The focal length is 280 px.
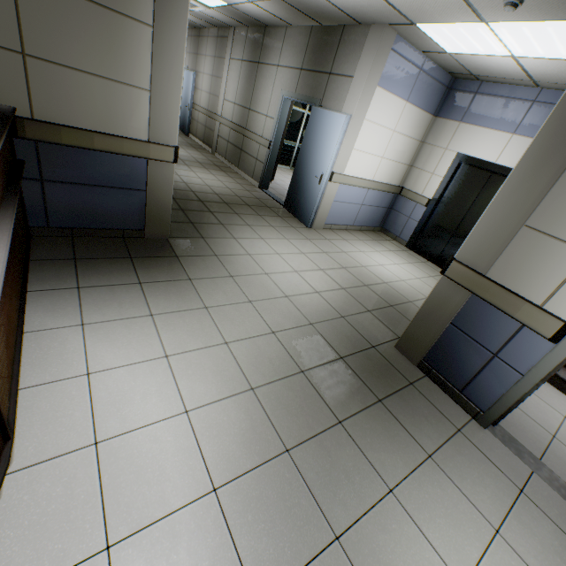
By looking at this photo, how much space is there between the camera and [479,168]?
17.7 feet

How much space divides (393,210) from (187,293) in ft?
18.6

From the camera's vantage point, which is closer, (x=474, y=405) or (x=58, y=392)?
(x=58, y=392)

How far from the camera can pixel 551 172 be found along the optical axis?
79.5 inches

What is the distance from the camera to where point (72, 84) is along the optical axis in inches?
98.0

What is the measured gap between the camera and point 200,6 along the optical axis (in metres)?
6.45

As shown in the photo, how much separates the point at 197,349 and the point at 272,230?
3.18m

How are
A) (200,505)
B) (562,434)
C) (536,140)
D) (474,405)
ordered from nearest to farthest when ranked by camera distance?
1. (200,505)
2. (536,140)
3. (474,405)
4. (562,434)

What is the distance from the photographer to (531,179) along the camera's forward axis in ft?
6.91

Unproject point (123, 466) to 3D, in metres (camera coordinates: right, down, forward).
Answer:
(-0.86, 0.99, 1.52)

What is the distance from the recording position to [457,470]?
208cm

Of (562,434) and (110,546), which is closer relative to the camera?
(110,546)

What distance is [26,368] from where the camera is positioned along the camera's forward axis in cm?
181

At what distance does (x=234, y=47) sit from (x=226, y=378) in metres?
9.10

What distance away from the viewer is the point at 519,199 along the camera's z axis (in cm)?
217

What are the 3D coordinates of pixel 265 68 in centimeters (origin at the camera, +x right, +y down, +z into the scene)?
(-41, -506, 667)

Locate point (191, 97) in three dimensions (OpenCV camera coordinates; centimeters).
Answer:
(-321, -650, 993)

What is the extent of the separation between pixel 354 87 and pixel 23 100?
4436mm

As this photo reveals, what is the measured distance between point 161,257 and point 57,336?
4.74 feet

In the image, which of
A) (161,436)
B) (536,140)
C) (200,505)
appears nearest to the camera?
(200,505)

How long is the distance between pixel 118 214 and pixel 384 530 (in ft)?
12.2

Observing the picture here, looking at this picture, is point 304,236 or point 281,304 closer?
point 281,304

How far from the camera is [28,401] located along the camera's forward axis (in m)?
1.65
